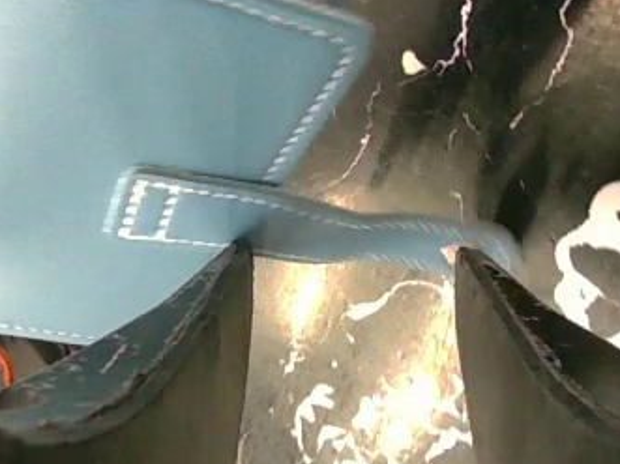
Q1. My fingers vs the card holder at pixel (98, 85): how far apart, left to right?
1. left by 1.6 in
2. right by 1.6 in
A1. 1

